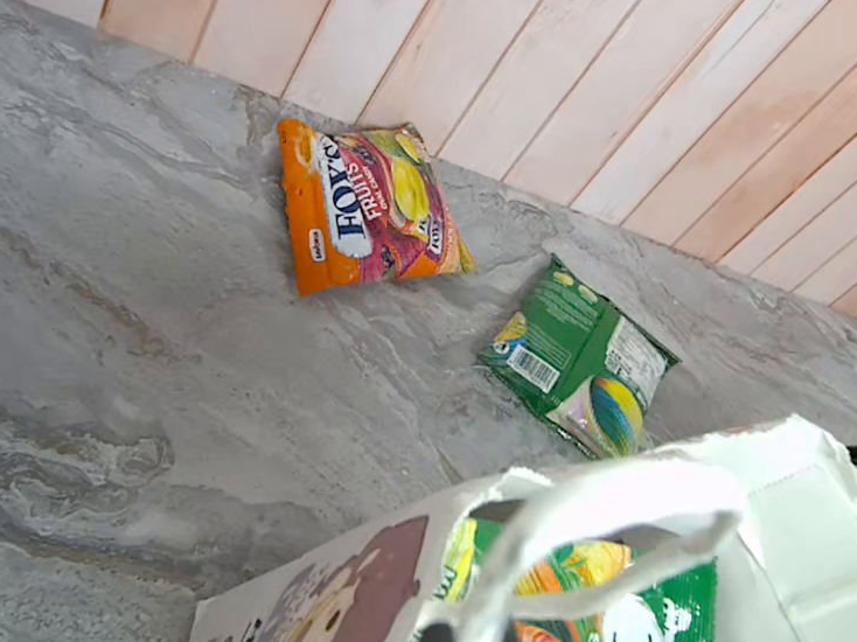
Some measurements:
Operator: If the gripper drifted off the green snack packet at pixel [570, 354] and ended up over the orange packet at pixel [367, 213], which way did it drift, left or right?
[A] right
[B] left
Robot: B
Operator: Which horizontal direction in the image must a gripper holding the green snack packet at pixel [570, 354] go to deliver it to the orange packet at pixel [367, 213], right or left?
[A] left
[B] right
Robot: A
